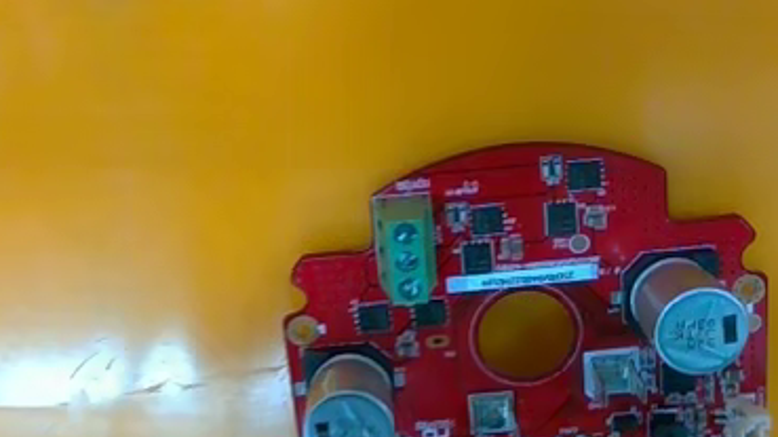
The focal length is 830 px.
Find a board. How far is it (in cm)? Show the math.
Location: (532, 349)
Opposite edges: (293, 390), (767, 322)
Span in pixels = sqrt((767 - 293)**2 + (390 - 322)**2) = 479 px
Actual span ~ 9.3 cm
Depth = focal length * actual span / span in pixels = 830 * 9.3 / 479 = 16.1 cm
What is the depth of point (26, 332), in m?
0.17
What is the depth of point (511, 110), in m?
0.15
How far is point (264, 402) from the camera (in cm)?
17.4
